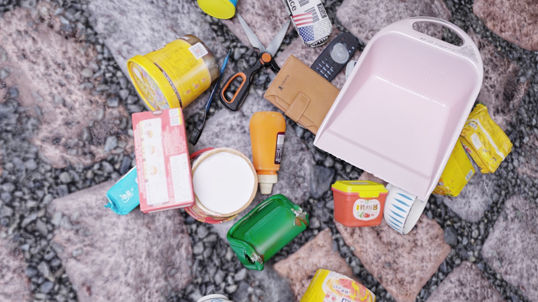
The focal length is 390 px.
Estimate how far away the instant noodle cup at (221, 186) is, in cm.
64.4
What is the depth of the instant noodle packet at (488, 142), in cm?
83.8
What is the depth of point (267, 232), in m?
0.62
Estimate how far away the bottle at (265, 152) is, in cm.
70.0
